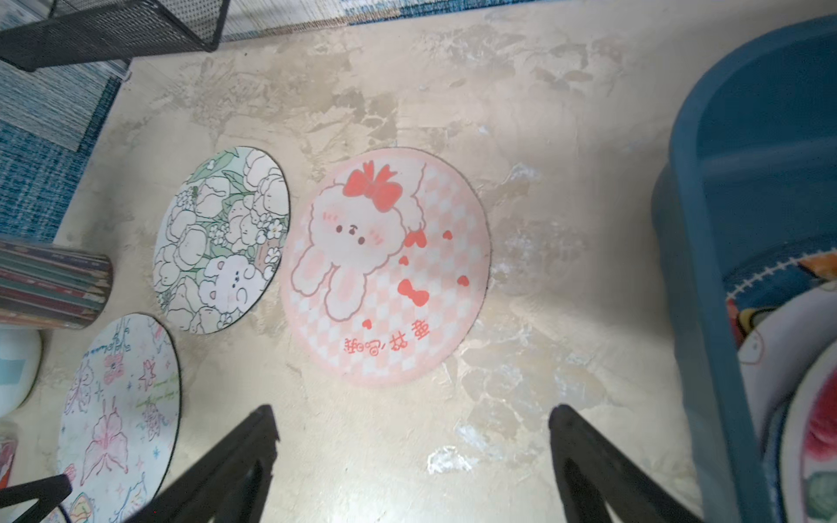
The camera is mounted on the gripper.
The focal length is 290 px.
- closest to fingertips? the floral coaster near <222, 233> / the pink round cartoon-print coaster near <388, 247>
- The pink round cartoon-print coaster
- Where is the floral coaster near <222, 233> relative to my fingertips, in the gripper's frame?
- Left by 19.6 cm, then down by 2.3 cm, then forward by 21.3 cm
